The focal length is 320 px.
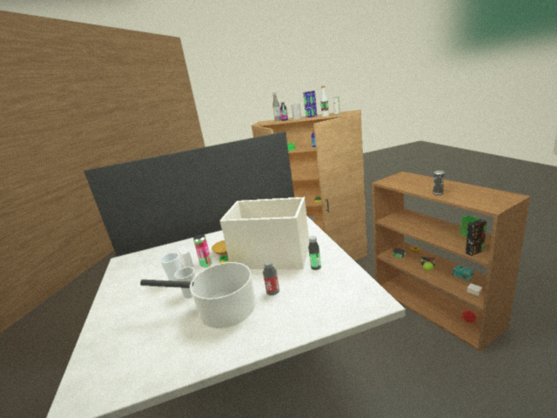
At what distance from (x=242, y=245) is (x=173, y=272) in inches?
11.06

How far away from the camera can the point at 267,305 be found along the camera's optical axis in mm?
1065

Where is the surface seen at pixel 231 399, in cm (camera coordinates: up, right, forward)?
(-107.2, -26.2, 179.6)

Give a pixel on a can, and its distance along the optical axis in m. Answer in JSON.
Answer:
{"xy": [203, 251], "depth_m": 1.316}

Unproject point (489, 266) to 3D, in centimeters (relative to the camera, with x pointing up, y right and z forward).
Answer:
(-29.3, 108.3, 163.5)

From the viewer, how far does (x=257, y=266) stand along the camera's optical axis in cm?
127.4

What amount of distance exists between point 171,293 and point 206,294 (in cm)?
17.3

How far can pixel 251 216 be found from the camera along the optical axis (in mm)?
1409

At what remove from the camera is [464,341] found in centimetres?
192.4

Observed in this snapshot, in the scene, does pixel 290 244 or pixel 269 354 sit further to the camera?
pixel 290 244

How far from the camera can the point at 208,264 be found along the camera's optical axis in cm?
134.4

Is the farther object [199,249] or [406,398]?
[406,398]

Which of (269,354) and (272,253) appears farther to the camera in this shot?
(272,253)

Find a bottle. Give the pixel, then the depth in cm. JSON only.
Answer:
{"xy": [314, 253], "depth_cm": 118.5}

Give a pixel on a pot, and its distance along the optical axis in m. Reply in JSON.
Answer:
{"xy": [216, 287], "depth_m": 1.151}

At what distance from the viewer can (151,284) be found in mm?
1044

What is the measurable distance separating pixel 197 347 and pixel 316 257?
510mm

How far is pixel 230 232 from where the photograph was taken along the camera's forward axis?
123.7cm

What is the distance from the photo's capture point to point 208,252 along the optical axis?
1.34 meters

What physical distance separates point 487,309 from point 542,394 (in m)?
0.44
